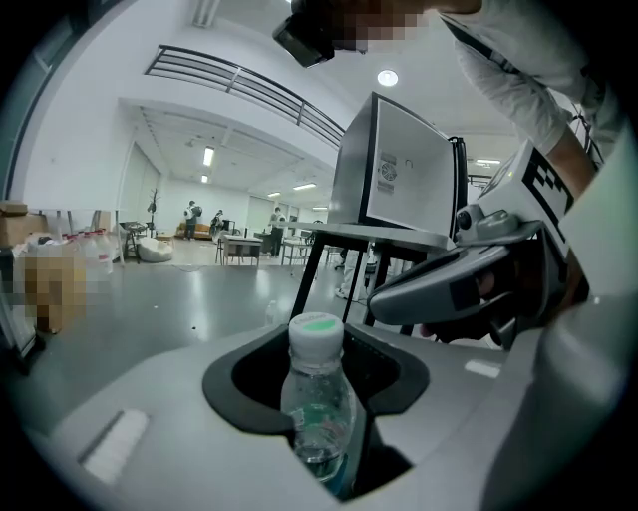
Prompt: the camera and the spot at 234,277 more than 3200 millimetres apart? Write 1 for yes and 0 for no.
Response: 0

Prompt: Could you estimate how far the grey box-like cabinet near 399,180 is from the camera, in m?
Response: about 0.607 metres

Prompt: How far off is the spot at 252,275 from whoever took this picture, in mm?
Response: about 2120 millimetres

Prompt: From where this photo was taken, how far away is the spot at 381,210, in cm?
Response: about 61.7 centimetres

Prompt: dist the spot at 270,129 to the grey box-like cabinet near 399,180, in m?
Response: about 2.646 metres

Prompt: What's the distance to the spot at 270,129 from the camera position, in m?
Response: about 2.151 metres

